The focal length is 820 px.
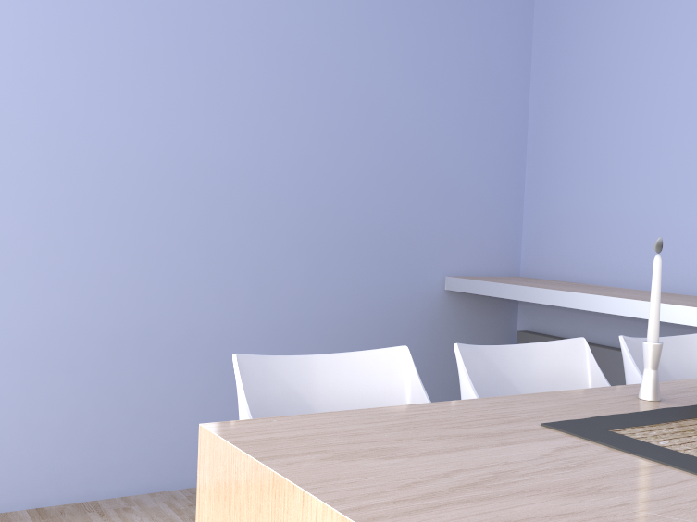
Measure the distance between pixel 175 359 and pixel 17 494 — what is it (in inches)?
28.8

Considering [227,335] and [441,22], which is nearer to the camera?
[227,335]

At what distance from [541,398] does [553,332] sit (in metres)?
2.20

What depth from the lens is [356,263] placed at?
3553mm

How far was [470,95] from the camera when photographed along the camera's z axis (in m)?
3.82

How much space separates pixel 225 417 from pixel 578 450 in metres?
2.14

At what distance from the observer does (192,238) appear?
3.15 m

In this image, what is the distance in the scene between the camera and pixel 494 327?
3992 millimetres

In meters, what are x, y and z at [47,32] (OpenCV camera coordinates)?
(-1.05, -0.80, 2.82)

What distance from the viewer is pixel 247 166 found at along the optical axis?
325 centimetres

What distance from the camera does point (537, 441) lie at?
1.38 metres

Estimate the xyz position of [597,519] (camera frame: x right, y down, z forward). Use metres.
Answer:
(0.30, 0.32, 1.02)

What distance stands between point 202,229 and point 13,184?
0.71 m

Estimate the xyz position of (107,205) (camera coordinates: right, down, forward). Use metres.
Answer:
(-0.88, -0.20, 2.97)

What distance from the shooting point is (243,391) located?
1.63 m

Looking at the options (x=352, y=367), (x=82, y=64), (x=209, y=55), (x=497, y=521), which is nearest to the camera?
(x=497, y=521)

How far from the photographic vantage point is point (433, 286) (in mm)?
3781

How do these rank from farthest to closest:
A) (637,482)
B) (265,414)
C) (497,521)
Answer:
(265,414), (637,482), (497,521)

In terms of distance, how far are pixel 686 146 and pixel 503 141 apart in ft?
2.94

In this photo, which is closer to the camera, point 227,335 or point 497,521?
point 497,521

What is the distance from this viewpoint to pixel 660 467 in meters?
1.26

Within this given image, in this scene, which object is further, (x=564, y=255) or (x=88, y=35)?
(x=564, y=255)

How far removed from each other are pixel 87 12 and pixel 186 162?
638mm
